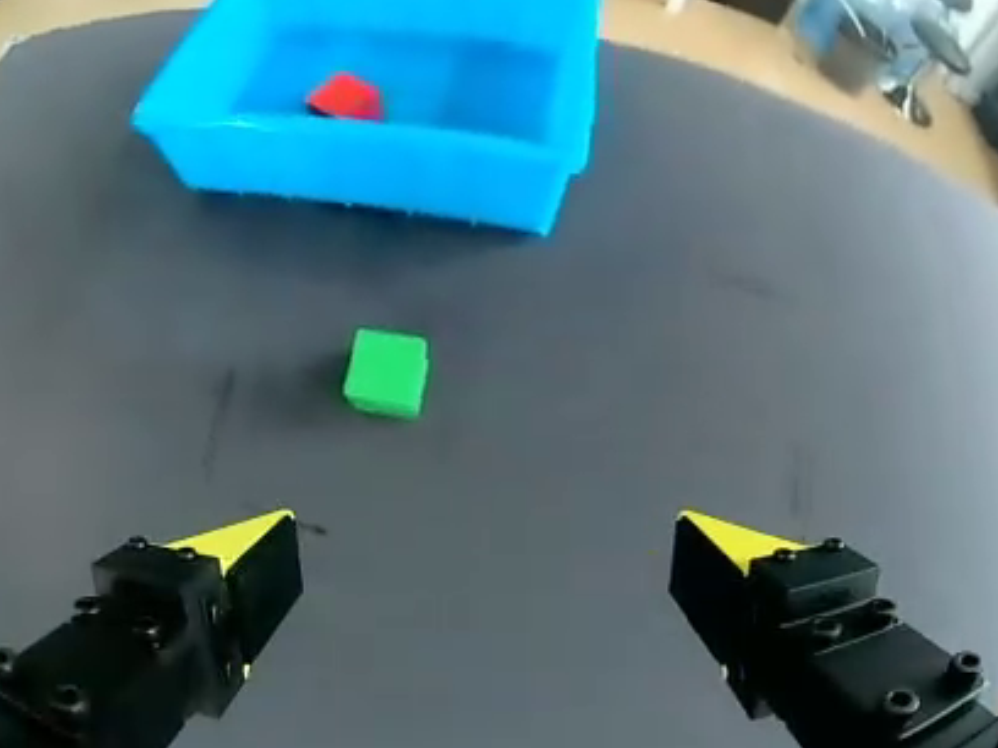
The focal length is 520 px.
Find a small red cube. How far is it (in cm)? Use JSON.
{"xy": [343, 96], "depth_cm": 25.2}
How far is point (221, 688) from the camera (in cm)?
6.1
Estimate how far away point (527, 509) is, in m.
0.224
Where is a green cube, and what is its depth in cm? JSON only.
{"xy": [387, 377], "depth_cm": 20.9}
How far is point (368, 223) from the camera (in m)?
0.264
